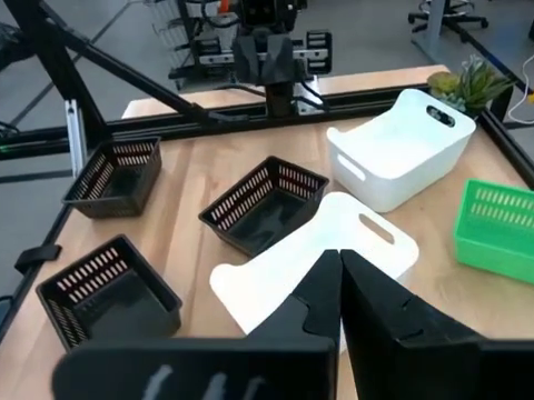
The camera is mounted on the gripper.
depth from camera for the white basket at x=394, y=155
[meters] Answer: approximately 0.590 m
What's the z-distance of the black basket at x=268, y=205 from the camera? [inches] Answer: approximately 21.6 in
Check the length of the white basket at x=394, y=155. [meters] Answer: approximately 0.211 m
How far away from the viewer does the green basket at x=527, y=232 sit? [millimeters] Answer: approximately 467 mm
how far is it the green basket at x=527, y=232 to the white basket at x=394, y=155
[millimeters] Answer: approximately 223 mm
